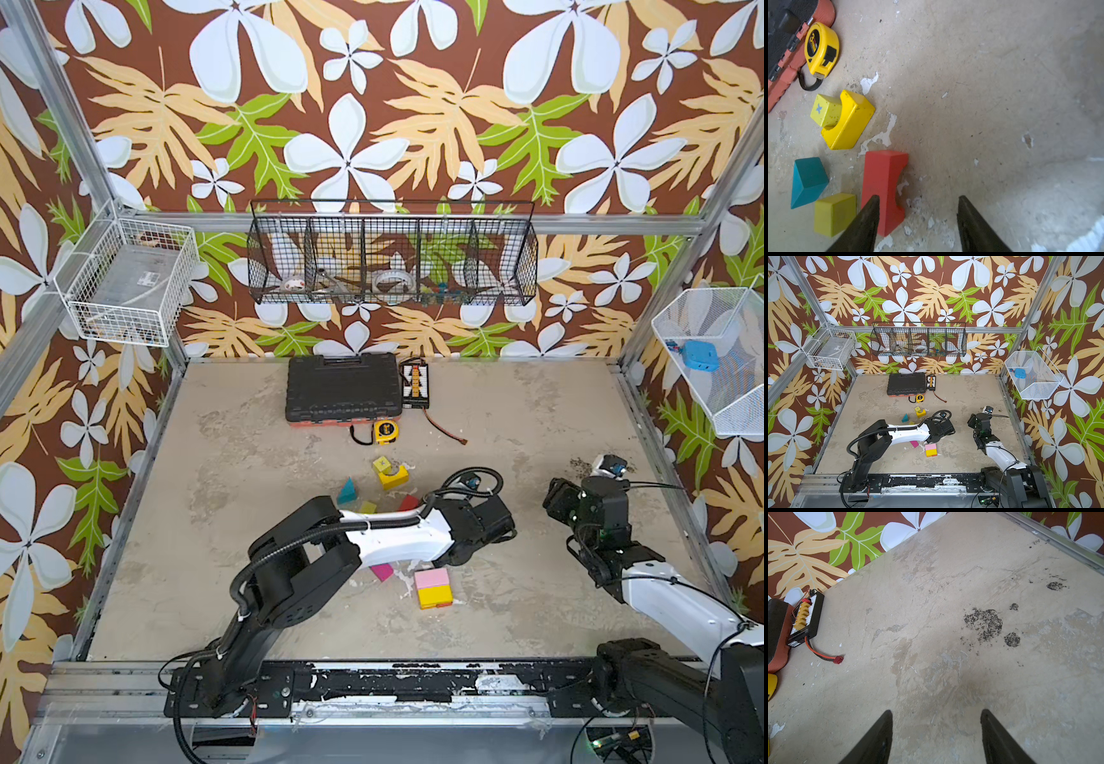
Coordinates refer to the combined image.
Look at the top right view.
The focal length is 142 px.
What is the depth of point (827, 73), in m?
0.206
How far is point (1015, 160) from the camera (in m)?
0.102
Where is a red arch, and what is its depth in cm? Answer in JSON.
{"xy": [883, 174], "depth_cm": 11.5}
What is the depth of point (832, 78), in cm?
20.9
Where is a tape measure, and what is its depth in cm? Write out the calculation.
Pixel: (821, 48)
Opposite edges: (811, 90), (826, 26)
Span in the image = sqrt((826 - 811)^2 + (90 - 26)^2) = 66 px
Actual span ≈ 9.1 cm
Depth = focal length * actual span / span in the image = 142 * 9.1 / 66 = 19.6 cm
